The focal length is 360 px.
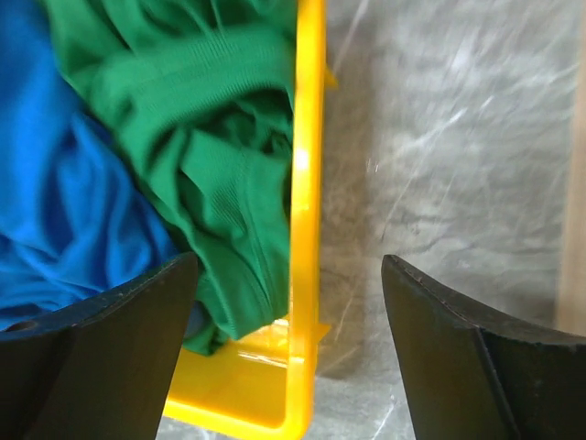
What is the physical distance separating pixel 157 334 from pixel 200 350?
0.481 feet

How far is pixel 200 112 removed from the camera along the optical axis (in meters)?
0.18

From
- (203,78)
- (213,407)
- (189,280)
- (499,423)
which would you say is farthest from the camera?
(213,407)

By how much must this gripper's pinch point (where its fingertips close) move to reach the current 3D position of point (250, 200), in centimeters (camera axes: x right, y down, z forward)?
(-2.0, -2.8, 3.8)

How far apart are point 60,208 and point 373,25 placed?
21.5cm

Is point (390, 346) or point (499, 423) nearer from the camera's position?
point (499, 423)

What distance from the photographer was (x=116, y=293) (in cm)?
9.8

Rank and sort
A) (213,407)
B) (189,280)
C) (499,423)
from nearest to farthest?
(499,423)
(189,280)
(213,407)

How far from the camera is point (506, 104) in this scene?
197mm

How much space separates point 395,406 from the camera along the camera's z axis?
0.723 feet

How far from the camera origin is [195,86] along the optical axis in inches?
6.83

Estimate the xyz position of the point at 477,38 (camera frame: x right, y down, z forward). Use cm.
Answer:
(10.1, -10.1, 20.2)

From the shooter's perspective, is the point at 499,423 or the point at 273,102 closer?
the point at 499,423

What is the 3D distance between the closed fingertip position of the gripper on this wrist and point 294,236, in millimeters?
27

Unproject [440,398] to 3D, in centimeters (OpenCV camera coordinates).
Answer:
(3.4, 4.3, 8.5)

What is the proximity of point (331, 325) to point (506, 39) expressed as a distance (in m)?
0.20

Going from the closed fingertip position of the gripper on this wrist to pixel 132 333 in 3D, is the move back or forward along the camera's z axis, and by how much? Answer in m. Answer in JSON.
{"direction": "back", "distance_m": 0.056}

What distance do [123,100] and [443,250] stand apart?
196 millimetres

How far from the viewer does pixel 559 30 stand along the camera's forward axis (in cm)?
18.8

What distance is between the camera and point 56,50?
20.3cm

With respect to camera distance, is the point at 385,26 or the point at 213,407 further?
the point at 385,26

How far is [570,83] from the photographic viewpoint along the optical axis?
7.32 inches

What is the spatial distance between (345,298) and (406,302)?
121 mm

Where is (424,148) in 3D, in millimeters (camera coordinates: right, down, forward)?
(74, -41, 212)

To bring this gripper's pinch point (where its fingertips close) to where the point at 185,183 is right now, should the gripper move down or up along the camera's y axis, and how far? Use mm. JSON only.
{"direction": "up", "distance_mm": 37}

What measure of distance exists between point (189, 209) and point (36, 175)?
85 millimetres

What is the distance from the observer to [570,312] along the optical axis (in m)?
0.19
